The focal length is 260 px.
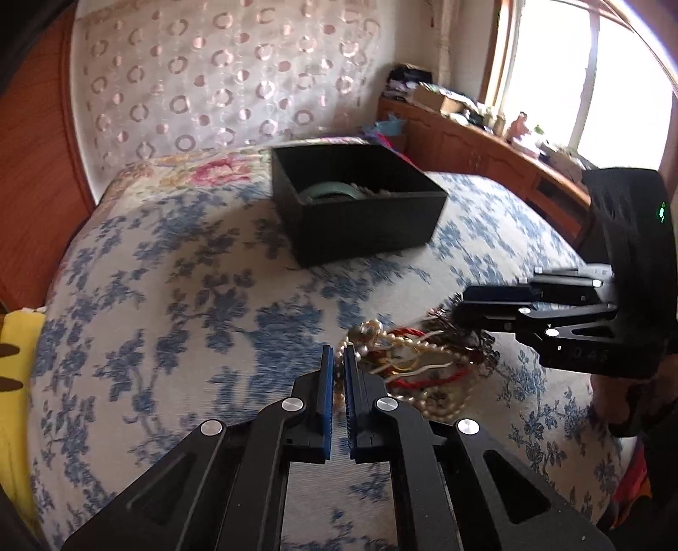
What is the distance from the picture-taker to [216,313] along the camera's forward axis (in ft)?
0.536

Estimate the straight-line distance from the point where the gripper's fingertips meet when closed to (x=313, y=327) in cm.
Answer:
3.9

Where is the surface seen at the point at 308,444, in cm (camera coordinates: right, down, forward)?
(-0.9, 4.6, 6.7)

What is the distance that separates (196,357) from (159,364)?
28 millimetres

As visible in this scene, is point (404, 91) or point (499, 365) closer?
point (499, 365)

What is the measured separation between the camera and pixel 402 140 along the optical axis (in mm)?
1678

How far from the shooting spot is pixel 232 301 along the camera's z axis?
0.563 feet

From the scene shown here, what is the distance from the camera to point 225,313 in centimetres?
16.4

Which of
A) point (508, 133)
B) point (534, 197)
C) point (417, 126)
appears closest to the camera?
point (534, 197)

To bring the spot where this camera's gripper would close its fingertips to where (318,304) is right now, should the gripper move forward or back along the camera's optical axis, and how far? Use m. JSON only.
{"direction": "forward", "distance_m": 0.047}

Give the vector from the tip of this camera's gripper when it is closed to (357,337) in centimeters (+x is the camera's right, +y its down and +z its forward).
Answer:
(1.1, -0.6, 2.1)

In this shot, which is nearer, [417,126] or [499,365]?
[499,365]

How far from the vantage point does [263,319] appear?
0.165m

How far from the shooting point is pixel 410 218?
199 mm

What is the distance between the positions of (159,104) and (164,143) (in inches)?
12.81

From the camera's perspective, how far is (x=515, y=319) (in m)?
0.128

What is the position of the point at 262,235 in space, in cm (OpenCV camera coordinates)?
(-6.8, -4.7, 22.2)

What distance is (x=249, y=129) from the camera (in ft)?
5.383

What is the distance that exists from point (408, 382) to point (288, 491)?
0.091 m

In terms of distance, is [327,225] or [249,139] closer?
[327,225]

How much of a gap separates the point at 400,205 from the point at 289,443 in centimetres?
17.1

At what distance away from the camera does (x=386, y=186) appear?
0.270 meters

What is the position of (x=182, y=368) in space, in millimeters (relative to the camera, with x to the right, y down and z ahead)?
(-95, 49, 134)

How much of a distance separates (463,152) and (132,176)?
179.5cm

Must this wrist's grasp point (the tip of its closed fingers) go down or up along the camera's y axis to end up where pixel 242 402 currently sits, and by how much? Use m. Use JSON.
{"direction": "down", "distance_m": 0.028}

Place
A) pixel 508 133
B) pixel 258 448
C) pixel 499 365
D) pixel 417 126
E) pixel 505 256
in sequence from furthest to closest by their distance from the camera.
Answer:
1. pixel 417 126
2. pixel 508 133
3. pixel 505 256
4. pixel 499 365
5. pixel 258 448

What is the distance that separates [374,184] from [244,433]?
0.924ft
